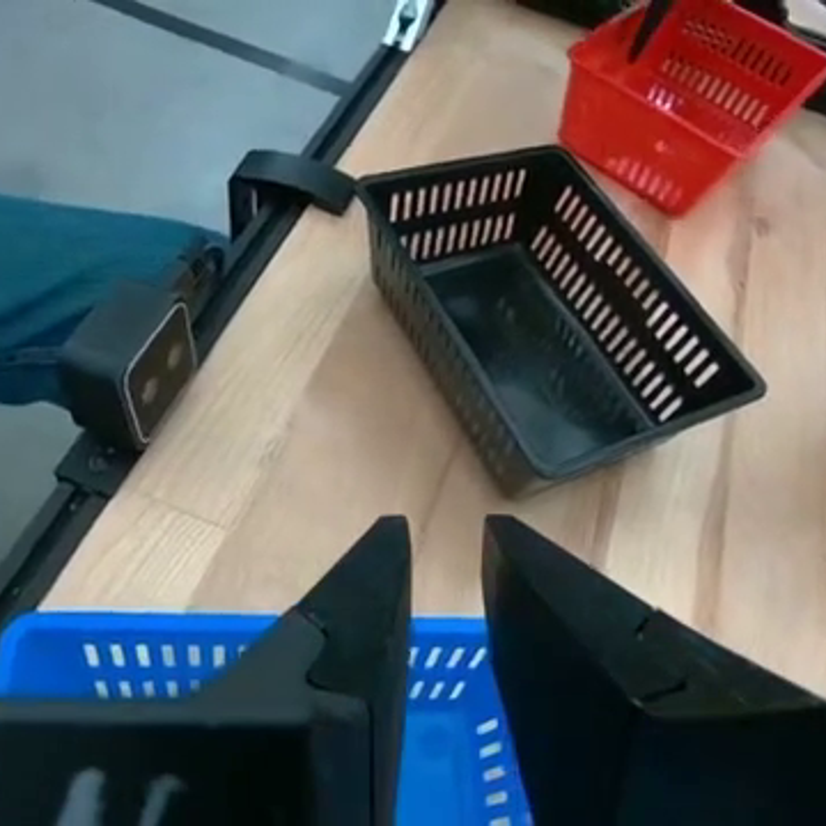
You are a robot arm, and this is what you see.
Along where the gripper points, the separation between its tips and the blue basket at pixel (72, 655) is 7 centimeters.
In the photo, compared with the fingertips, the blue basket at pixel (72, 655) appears lower.
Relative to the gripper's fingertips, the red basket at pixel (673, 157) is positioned 15 centimeters to the right, 5 centimeters up and 32 centimeters forward.
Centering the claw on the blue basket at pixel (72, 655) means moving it 9 centimeters to the left and 7 centimeters down.
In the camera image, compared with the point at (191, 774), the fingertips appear higher.
